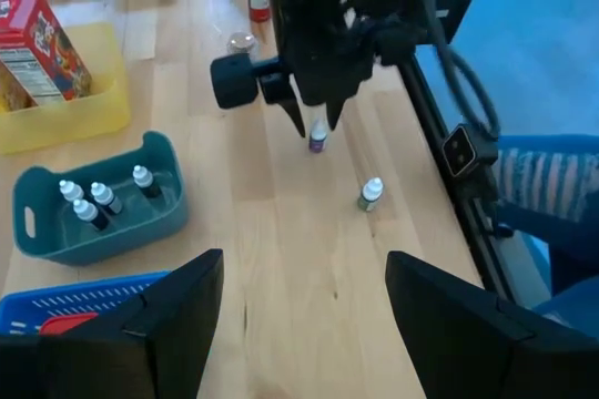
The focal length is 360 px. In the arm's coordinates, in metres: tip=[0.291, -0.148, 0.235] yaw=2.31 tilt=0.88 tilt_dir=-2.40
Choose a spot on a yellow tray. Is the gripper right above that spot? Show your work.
Yellow tray: pixel (49, 125)
Going straight down, the gripper lands at: (282, 362)
Gap right in the picture ≈ -0.262 m
Gap up in the picture ≈ 0.238 m
Picture right, in the arm's axes = (cos(yaw), sin(yaw)) = (cos(2.31), sin(2.31)) = (-0.674, 0.739)
Picture up, in the arm's axes = (-sin(yaw), cos(yaw)) = (-0.739, -0.674)
Move = gap right × picture right + gap up × picture up = -0.262 × (-0.674, 0.739) + 0.238 × (-0.739, -0.674) = (0.001, -0.354) m
Target = tip + move = (0.291, -0.148) + (0.001, -0.354) = (0.292, -0.502) m
Length of the move = √(0.001² + (-0.354)²) = 0.354 m
Lined up (within 0.02 m)? 0.354 ≥ 0.02, so no
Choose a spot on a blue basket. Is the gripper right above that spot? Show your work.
Blue basket: pixel (27, 308)
Going straight down, the gripper lands at: (282, 362)
Gap right in the picture ≈ -0.218 m
Gap up in the picture ≈ 0.035 m
Picture right, in the arm's axes = (cos(yaw), sin(yaw)) = (cos(2.31), sin(2.31)) = (-0.674, 0.739)
Picture up, in the arm's axes = (-sin(yaw), cos(yaw)) = (-0.739, -0.674)
Move = gap right × picture right + gap up × picture up = -0.218 × (-0.674, 0.739) + 0.035 × (-0.739, -0.674) = (0.121, -0.185) m
Target = tip + move = (0.291, -0.148) + (0.121, -0.185) = (0.412, -0.333) m
Length of the move = √(0.121² + (-0.185)²) = 0.221 m
Lined up (within 0.02 m)? 0.221 ≥ 0.02, so no
